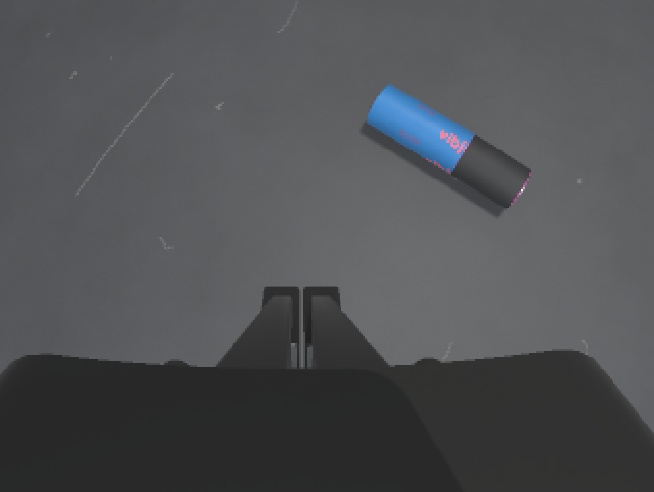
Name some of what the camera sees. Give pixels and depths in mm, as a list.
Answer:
- battery (448,145): 179 mm

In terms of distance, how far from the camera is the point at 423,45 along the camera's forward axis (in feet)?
0.680

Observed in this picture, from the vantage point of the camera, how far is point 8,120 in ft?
0.675

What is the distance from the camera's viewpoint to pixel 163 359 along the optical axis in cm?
18.2

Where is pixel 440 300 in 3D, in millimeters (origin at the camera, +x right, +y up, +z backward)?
(43, -21, -185)

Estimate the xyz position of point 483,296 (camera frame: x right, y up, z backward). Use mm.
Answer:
(59, -20, -184)

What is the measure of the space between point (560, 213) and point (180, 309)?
156mm

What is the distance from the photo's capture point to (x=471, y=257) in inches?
7.38

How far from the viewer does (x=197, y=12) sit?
0.214 meters

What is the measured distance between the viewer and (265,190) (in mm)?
195

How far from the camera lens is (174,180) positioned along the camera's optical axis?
197 mm

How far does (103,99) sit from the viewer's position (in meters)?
0.206
